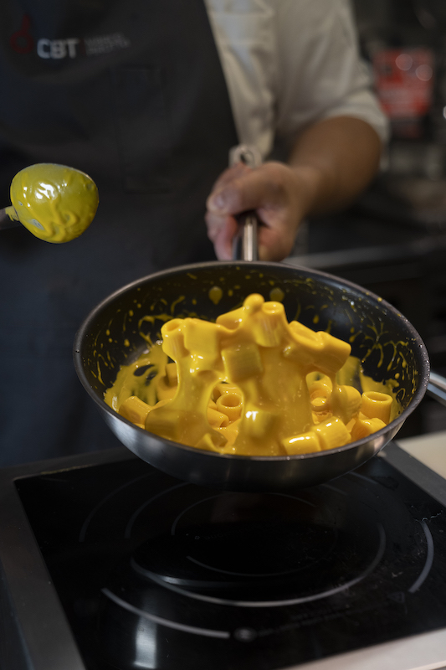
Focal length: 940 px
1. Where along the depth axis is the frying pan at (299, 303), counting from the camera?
0.729 m from the camera.
